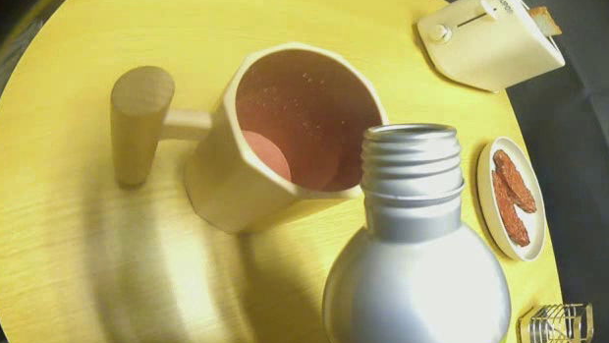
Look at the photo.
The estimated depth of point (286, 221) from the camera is 17.3 cm.
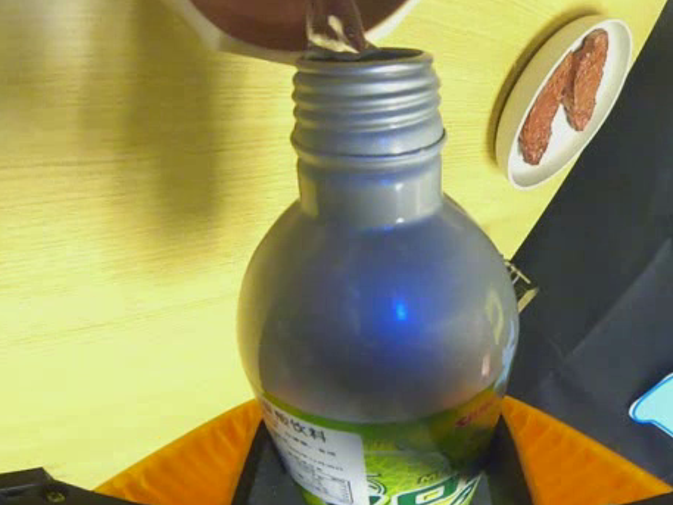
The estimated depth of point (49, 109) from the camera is 17.5 cm.
